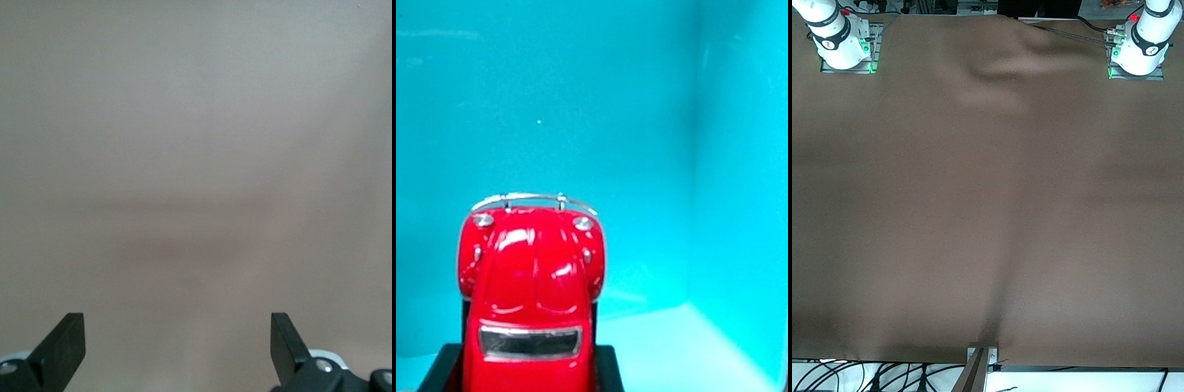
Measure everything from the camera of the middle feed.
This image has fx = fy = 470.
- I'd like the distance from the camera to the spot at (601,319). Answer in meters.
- 0.338 m
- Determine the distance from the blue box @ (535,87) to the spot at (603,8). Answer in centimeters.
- 6.0 cm
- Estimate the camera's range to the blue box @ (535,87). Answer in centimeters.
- 27.8 cm
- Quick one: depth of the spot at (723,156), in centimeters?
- 29.8 cm
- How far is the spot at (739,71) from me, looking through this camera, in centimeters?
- 27.5 cm
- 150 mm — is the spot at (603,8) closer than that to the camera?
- no
